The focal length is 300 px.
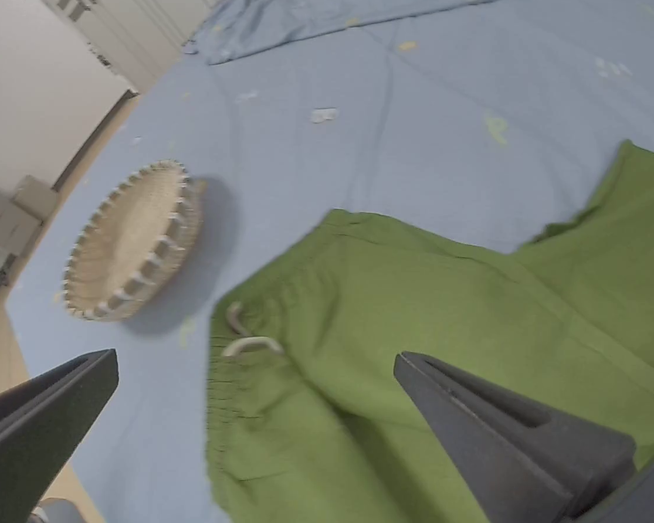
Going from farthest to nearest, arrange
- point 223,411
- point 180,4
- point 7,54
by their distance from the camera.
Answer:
point 7,54 > point 180,4 > point 223,411

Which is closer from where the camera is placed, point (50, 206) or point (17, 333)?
point (17, 333)

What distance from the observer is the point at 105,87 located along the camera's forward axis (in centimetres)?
232.4

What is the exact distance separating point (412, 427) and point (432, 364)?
161 mm

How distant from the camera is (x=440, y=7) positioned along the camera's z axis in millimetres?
426

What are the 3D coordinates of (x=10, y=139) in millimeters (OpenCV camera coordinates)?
(-3128, -1129, 1823)

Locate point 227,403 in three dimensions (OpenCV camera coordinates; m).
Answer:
(-0.076, 0.120, 0.237)

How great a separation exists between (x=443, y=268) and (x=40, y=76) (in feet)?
12.509

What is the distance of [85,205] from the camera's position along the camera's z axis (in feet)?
2.253

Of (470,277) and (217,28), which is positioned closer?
(470,277)

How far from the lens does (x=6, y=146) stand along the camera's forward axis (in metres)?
1.817

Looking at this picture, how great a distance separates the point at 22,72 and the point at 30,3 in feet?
2.474

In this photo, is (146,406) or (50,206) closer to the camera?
(146,406)

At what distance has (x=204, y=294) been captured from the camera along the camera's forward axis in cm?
37.2

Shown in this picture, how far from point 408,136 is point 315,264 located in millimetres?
193

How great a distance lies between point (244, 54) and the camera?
0.654 meters

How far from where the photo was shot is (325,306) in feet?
0.907

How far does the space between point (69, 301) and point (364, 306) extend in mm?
413

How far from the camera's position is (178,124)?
0.646 m

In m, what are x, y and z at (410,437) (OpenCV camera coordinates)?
(0.067, 0.132, 0.223)

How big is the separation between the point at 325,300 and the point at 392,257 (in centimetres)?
7.0

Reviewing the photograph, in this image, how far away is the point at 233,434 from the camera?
227mm

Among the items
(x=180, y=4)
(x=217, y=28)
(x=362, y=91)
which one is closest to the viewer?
(x=362, y=91)
